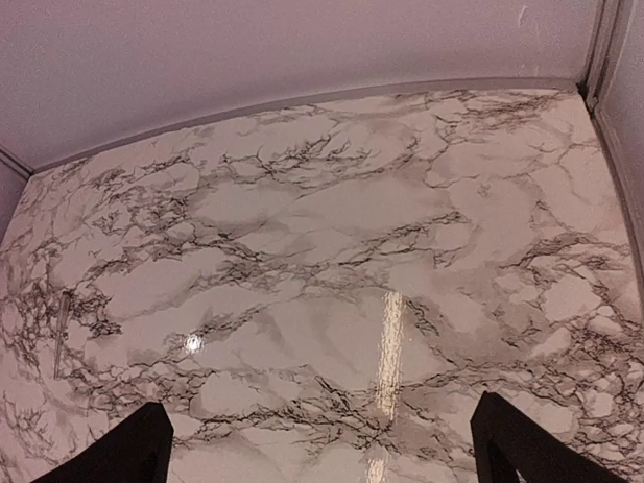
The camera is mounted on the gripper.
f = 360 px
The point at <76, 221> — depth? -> 0.518 meters.
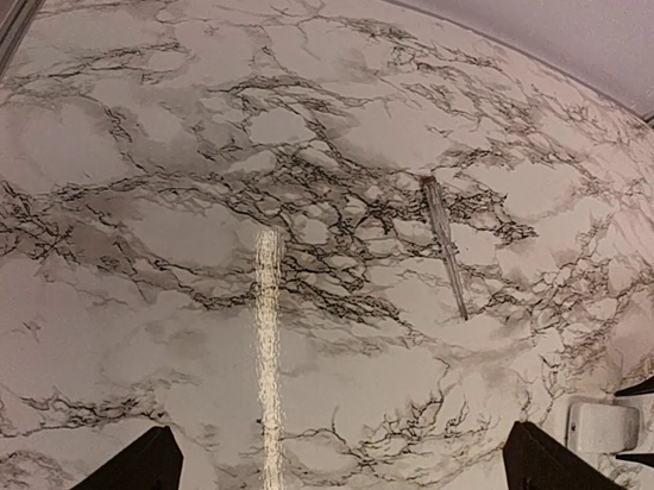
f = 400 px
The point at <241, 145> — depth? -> 0.316 meters.
